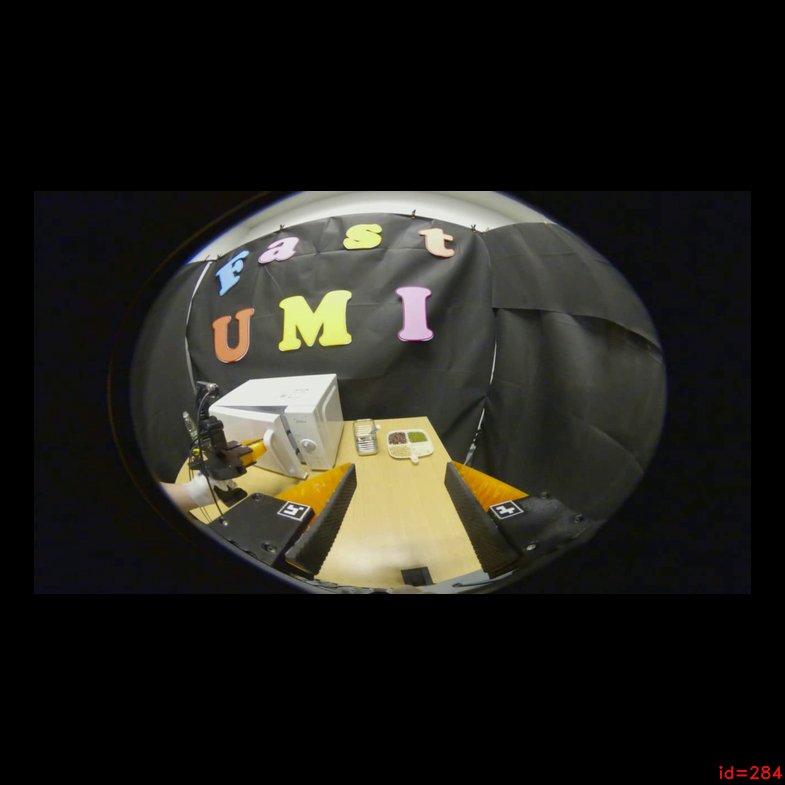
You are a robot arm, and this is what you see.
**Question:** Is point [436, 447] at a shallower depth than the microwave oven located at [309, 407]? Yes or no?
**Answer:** no

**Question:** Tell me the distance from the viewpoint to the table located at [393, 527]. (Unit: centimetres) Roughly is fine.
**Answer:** 31 cm

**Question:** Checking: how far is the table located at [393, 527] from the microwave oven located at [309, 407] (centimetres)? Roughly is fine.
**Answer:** 39 cm

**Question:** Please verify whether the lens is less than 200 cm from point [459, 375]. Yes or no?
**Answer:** yes

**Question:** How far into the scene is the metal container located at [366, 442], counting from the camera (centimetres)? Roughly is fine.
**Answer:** 58 cm

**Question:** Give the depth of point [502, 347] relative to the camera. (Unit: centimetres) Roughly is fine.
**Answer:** 74 cm

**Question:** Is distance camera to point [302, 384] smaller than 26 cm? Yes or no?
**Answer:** no

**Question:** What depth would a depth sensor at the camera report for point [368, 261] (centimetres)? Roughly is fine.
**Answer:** 62 cm

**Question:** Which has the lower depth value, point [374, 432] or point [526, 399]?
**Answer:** point [374, 432]

